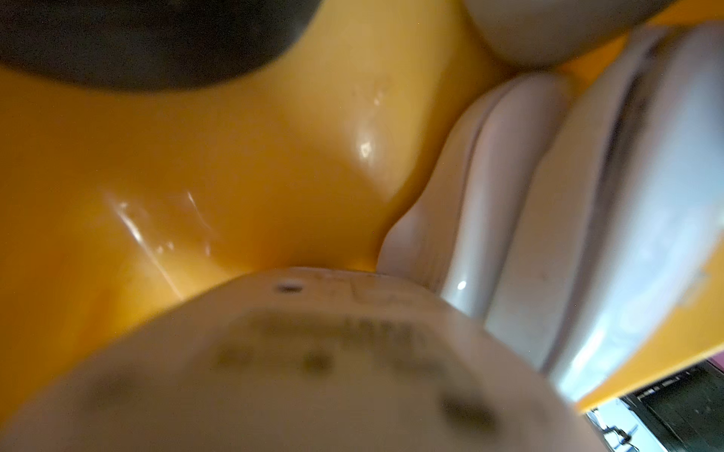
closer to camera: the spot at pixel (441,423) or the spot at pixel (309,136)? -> the spot at pixel (441,423)
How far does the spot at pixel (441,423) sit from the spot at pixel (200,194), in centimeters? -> approx. 6.8 cm
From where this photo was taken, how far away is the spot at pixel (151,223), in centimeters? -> approx. 6.3 cm
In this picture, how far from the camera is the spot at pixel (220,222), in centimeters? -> approx. 6.8 cm
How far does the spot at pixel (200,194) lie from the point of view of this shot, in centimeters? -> approx. 6.3 cm
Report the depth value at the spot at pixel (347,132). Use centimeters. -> approx. 6.3 cm
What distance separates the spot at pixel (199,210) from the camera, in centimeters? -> approx. 6.5 cm
